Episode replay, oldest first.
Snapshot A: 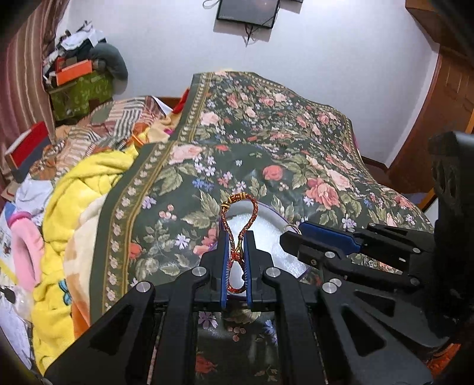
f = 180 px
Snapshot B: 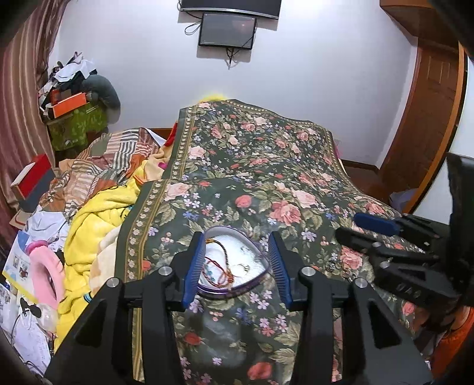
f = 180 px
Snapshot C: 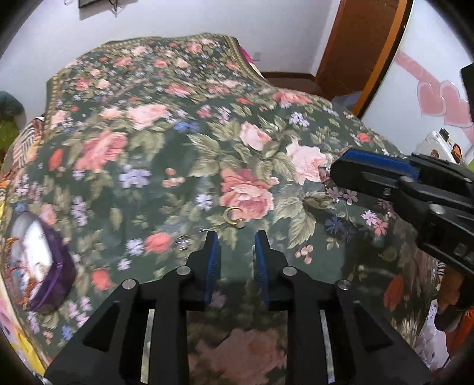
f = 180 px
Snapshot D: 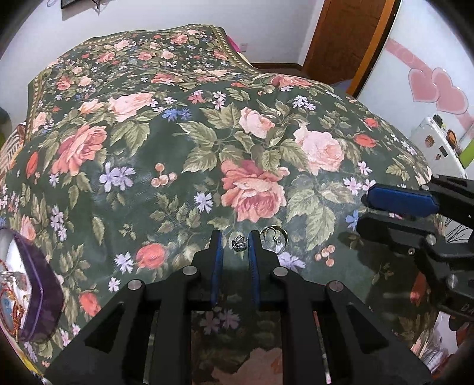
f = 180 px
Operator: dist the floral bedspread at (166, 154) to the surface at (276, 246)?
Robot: approx. 4.2 inches
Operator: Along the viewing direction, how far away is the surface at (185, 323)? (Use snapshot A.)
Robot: approx. 1.9 inches
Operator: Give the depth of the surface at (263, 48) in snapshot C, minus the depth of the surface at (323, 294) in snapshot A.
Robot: 49.7 inches
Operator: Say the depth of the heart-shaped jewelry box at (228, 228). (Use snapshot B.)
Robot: approx. 10.2 inches
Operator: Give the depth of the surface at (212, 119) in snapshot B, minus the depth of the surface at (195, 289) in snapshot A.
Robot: 22.7 inches
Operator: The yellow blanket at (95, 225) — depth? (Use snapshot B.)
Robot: approx. 11.6 inches
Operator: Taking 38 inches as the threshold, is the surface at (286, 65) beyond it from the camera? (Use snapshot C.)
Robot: yes
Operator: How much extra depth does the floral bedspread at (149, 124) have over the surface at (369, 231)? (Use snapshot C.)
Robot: approx. 2.5 inches
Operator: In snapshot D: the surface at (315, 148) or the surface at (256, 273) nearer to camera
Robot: the surface at (256, 273)
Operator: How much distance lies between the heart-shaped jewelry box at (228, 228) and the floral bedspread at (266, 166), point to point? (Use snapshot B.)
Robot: approx. 10.6 inches
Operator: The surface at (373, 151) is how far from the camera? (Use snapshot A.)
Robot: approx. 66.5 inches
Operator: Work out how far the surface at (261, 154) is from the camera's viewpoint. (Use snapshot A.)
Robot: approx. 10.6 inches
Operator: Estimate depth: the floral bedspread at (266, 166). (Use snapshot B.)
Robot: approx. 19.0 inches
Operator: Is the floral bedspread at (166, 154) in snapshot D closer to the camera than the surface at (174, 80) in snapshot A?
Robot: yes
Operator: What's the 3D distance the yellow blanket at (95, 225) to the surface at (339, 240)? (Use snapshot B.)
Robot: approx. 16.8 inches
